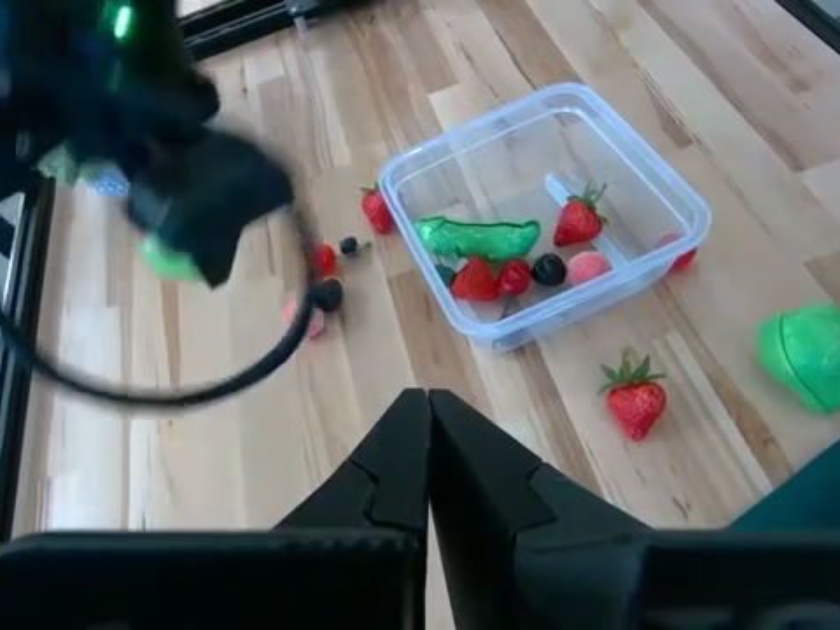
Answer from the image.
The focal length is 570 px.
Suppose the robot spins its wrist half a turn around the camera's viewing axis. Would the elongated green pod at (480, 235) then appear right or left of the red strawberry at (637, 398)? right
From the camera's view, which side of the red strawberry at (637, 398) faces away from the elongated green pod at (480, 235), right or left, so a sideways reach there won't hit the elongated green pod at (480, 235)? right
